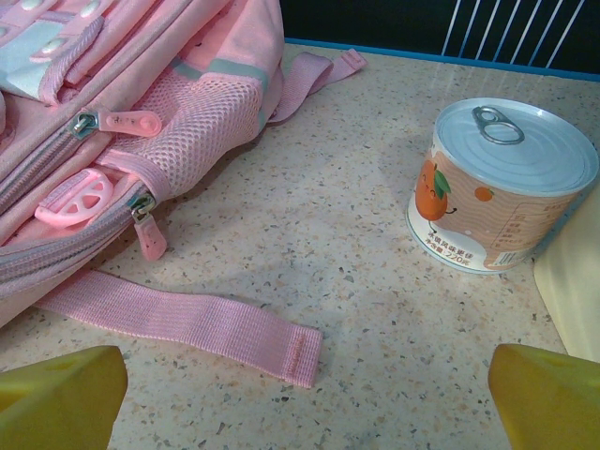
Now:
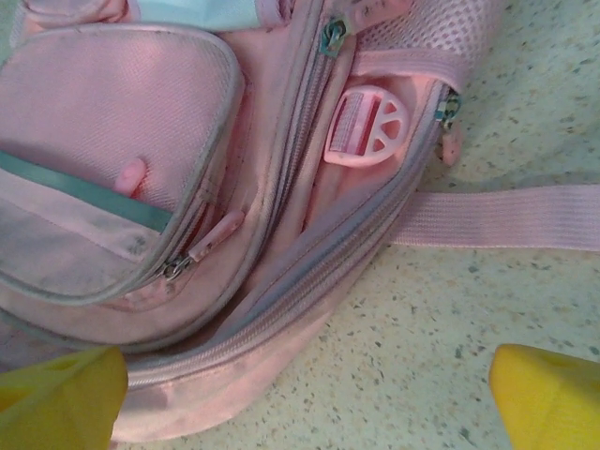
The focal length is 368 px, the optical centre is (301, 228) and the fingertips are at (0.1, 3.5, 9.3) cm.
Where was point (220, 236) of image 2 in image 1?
out of view
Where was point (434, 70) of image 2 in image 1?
[139, 172]
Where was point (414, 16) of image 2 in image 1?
[154, 139]
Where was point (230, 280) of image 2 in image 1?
out of view
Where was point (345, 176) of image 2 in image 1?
[43, 233]
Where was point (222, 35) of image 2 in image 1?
[12, 96]
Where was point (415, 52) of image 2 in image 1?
[137, 158]
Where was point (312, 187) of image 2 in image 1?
[12, 236]
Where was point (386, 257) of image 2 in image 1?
[56, 329]
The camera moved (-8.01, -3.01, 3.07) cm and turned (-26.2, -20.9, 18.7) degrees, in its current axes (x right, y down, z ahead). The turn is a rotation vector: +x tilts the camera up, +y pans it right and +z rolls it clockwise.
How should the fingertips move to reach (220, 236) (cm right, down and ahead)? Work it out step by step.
Same point in image 1: out of view, so can't triangulate
Depth by eye ≈ 16.5 cm
Right of the camera = (x − centre x) × depth ÷ focal length = (220 − 301) × 16.5 ÷ 368 = -3.6 cm
Down from the camera = (y − centre y) × depth ÷ focal length = (236 − 228) × 16.5 ÷ 368 = 0.4 cm
From the fingertips = (right, down, depth) − fingertips = (-3.6, 0.4, 16.5) − (0.1, 3.5, 9.3) = (-3.7, -3.1, 7.2) cm
Would the fingertips close on that exact spot? no
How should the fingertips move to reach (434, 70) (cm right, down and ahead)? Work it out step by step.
Same point in image 1: (139, 172)
Lens distortion: small
With the camera's turn undone = (139, 172) rotated by (26.2, 20.9, -18.7) degrees = (231, 32)
Disparity in x = 231 − 434 = -203 px
Pixels from centre = 231 − 301 = -70 px
Depth = (focal length × move right − pixels from centre × move ahead) ÷ disparity = (368 × (-8.01) − (-70) × 3.07) ÷ (-203) = (-2947.68 − (-214.9)) ÷ (-203) = -2732.78 ÷ (-203) = 13.5 cm
Right of the camera = (x − centre x) × depth ÷ focal length = (434 − 301) × 13.5 ÷ 368 = 4.9 cm
Down from the camera = (y − centre y) × depth ÷ focal length = (70 − 228) × 13.5 ÷ 368 = -5.8 cm
From the fingertips = (right, down, depth) − fingertips = (4.9, -5.8, 13.5) − (0.1, 3.5, 9.3) = (4.8, -9.3, 4.2) cm
Would the fingertips close on that exact spot? no
